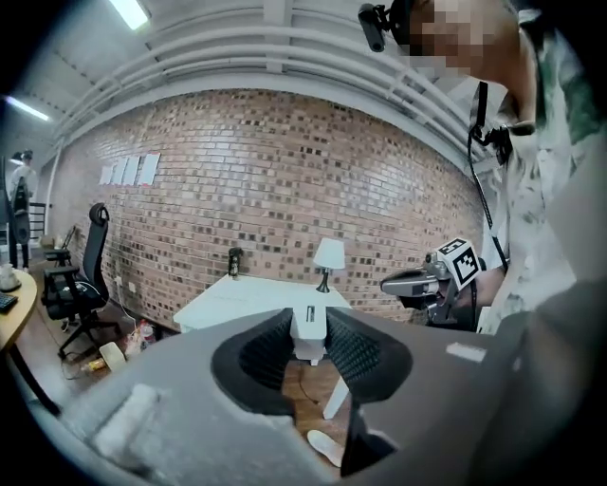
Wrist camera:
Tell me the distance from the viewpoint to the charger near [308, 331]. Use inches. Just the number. 3.7
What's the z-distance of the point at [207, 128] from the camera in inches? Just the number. 34.5
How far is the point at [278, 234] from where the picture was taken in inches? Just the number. 39.2
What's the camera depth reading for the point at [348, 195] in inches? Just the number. 40.7
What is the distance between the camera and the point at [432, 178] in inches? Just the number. 44.4
